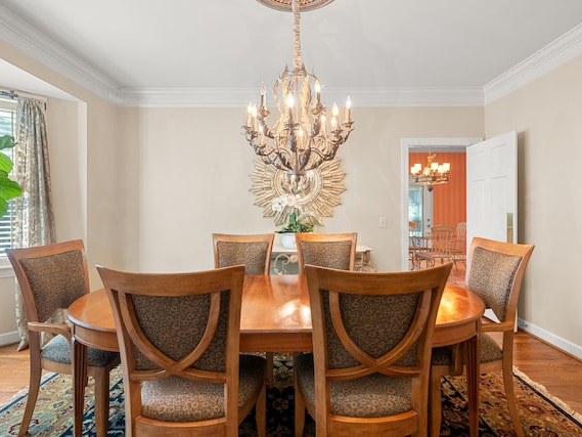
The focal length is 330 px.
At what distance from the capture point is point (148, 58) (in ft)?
10.2

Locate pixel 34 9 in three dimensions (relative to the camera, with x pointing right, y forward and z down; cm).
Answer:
(-179, 236, -145)

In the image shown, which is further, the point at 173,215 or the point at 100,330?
the point at 173,215

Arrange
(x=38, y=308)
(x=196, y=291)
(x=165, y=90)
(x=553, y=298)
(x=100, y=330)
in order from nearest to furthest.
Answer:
1. (x=196, y=291)
2. (x=100, y=330)
3. (x=38, y=308)
4. (x=553, y=298)
5. (x=165, y=90)

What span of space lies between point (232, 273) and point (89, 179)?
308 centimetres

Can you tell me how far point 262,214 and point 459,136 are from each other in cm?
250

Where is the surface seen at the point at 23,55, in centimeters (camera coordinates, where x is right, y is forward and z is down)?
(-209, 265, -127)

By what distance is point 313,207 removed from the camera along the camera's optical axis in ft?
12.8

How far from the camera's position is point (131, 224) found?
3949 millimetres

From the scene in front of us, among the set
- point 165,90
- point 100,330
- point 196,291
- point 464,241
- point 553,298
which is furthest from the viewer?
point 464,241

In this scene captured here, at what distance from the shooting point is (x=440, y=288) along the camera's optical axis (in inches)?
45.7

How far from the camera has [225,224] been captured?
394 cm

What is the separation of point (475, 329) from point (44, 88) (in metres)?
3.80

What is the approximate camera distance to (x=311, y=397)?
1.38 meters

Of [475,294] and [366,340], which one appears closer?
[366,340]

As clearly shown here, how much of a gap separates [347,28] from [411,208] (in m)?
6.37

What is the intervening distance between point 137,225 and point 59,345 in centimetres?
231

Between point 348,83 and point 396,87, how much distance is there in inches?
22.9

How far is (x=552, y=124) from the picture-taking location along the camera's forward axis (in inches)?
116

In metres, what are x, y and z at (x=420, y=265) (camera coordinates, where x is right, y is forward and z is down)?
(2.75, 7.01, 0.99)

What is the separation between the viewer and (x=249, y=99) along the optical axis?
3886 millimetres

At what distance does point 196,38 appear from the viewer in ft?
8.88
